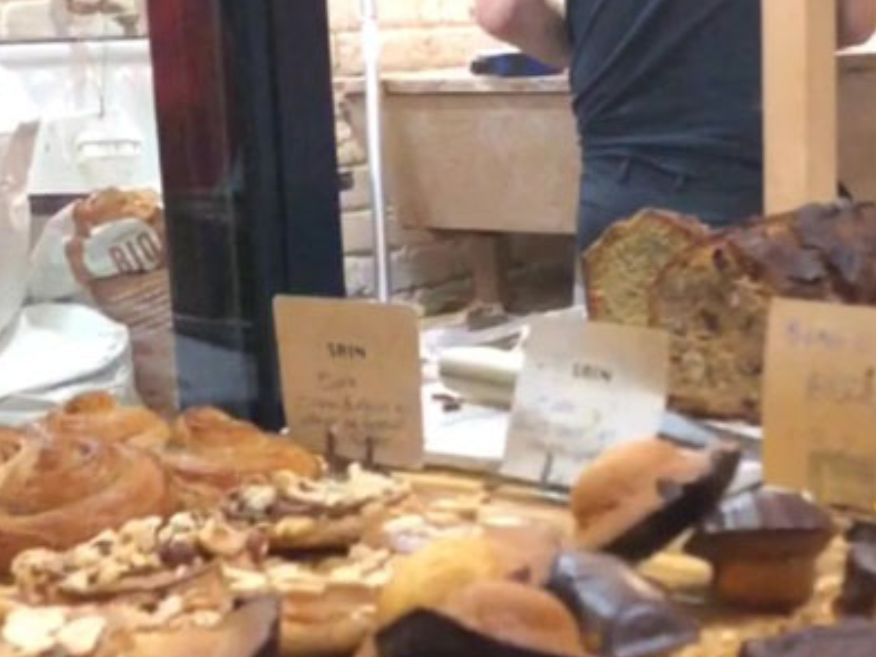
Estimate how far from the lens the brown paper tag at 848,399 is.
The brown paper tag at 848,399 sits about 1134 millimetres away.
